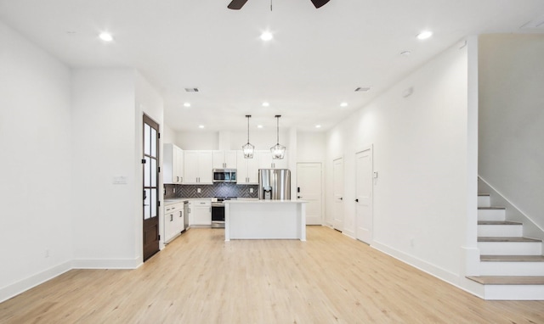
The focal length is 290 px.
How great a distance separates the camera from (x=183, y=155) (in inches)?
352

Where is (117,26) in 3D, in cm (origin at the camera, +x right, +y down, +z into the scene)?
(-176, -155, 330)

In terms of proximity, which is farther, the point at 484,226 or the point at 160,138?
the point at 160,138

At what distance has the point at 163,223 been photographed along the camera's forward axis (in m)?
5.82

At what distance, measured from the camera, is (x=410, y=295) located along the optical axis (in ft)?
10.8

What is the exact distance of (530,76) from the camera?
3.92 meters

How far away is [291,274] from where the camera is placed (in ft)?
13.3

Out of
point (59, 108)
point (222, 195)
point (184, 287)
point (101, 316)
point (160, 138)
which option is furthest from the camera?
point (222, 195)

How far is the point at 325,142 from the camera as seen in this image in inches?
377

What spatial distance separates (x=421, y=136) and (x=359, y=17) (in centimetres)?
219

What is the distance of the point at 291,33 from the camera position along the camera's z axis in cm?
346

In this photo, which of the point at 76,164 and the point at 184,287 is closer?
the point at 184,287

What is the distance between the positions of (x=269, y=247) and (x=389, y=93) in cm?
377

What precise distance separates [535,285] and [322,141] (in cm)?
695

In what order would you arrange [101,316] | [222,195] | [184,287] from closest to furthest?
[101,316]
[184,287]
[222,195]

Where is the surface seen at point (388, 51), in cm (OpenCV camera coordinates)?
(157, -150, 390)

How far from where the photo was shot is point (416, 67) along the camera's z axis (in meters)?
4.43

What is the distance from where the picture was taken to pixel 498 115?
439 centimetres

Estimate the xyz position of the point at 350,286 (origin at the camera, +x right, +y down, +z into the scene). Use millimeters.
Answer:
(979, 1551, 3596)

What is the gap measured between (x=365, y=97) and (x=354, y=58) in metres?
1.92

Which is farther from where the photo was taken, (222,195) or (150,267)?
(222,195)

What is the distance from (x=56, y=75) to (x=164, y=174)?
4.11 metres

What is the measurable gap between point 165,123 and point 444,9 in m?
7.21
